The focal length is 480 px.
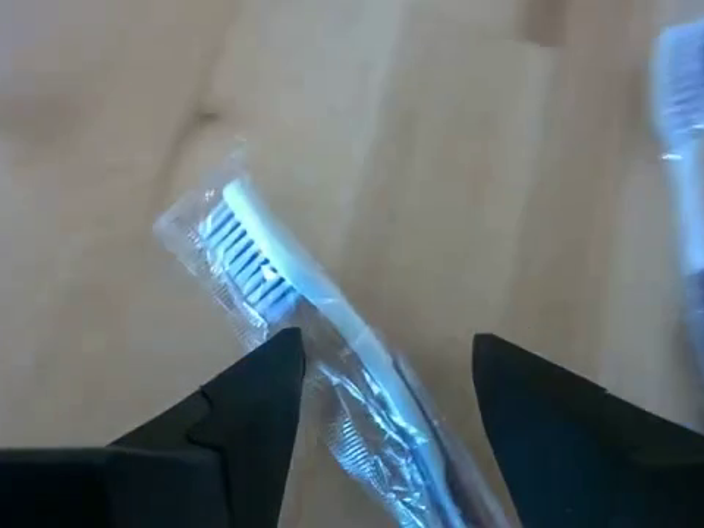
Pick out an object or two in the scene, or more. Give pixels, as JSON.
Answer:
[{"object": "clear wrapper", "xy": [289, 317]}]

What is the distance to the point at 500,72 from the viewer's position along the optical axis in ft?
0.403

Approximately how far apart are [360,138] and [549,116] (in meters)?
0.050

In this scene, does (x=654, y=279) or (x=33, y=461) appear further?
(x=654, y=279)

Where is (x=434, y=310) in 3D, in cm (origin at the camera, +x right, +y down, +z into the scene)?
(1.9, 1.1, 11.0)

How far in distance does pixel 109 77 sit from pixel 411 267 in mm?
83

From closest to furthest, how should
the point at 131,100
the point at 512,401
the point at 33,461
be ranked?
the point at 33,461 < the point at 512,401 < the point at 131,100

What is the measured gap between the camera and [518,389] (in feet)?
0.273

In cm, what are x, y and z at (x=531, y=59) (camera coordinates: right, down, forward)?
(4.7, -5.4, 12.5)

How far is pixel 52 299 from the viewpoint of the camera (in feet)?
0.326

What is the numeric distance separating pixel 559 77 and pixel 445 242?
56 mm

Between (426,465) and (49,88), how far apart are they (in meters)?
0.119

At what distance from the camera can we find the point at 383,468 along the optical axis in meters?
0.102

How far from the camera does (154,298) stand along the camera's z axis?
10.2 centimetres

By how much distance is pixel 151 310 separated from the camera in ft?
0.334

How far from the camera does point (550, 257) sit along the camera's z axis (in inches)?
4.60

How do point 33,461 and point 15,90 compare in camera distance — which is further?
point 15,90

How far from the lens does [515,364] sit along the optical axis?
0.288 feet
